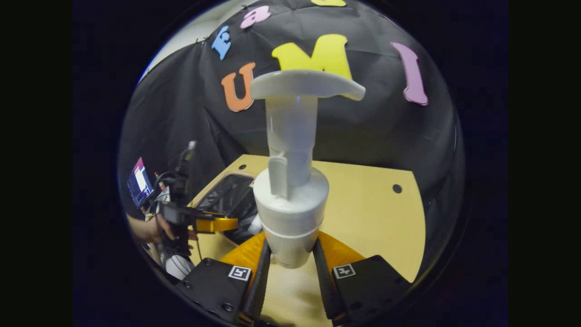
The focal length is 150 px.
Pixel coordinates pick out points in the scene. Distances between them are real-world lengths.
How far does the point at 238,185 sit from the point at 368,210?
2.002 feet

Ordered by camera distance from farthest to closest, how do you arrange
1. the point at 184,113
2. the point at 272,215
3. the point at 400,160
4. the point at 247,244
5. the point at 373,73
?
the point at 184,113
the point at 400,160
the point at 373,73
the point at 247,244
the point at 272,215

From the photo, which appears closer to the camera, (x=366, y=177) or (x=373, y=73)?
(x=373, y=73)

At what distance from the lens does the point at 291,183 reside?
0.076m

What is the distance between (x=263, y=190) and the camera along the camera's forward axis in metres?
0.080

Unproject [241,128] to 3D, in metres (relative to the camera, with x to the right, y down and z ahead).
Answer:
(-0.358, -0.299, 0.929)

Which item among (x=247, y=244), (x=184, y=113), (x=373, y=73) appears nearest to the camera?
(x=247, y=244)

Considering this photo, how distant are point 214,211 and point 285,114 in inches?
25.11

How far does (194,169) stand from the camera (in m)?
0.829

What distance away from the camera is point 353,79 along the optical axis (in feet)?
1.452

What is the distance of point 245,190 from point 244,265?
1.982 feet

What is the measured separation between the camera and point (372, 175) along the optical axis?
0.613 meters

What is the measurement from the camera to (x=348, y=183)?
601 millimetres

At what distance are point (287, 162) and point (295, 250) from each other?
83 mm

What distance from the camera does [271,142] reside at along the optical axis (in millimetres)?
68

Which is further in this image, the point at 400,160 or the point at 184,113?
the point at 184,113

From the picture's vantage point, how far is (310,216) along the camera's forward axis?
7.4 centimetres

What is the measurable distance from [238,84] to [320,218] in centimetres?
95.0

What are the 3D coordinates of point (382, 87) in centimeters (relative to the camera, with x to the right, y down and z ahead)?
(35.9, -35.2, 39.6)

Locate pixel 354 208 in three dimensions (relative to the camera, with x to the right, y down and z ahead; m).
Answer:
(0.230, 0.178, 0.473)

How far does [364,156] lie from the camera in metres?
0.634

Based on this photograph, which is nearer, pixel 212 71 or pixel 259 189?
pixel 259 189

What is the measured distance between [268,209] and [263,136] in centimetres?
86.1
